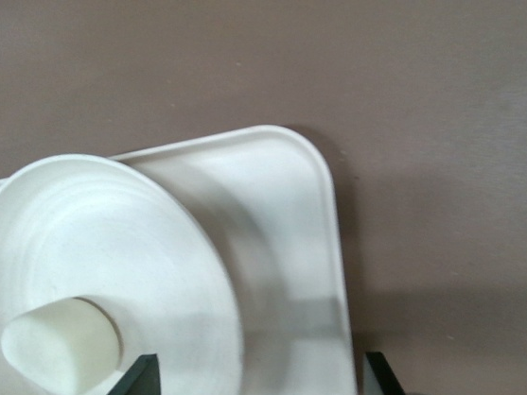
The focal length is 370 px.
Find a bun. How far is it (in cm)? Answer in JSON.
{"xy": [57, 345], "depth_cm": 19.5}
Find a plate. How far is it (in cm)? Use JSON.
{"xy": [123, 237], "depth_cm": 21.7}
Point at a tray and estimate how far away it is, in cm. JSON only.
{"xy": [294, 208], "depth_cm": 17.9}
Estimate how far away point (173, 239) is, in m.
0.205
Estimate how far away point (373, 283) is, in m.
0.180
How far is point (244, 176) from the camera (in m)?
0.187
